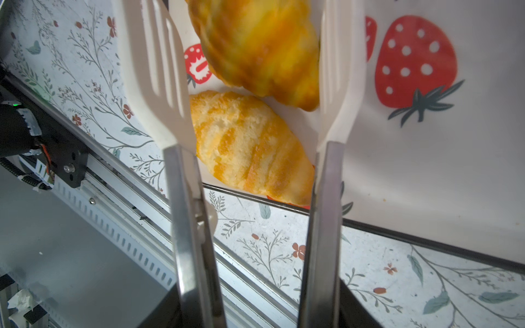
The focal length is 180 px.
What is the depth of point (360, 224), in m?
0.147
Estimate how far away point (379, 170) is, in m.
0.145
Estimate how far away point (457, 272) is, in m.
0.151
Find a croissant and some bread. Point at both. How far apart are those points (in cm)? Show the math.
Croissant: pixel (259, 42), depth ≈ 10.6 cm
Bread: pixel (250, 151), depth ≈ 12.5 cm
Offset in the image plane ≈ 5.8 cm
Depth offset = 12.5 − 10.6 = 1.9 cm
Straight-line distance = √(offset in the image plane² + depth offset²) = √(5.8² + 1.9²) = 6.1 cm
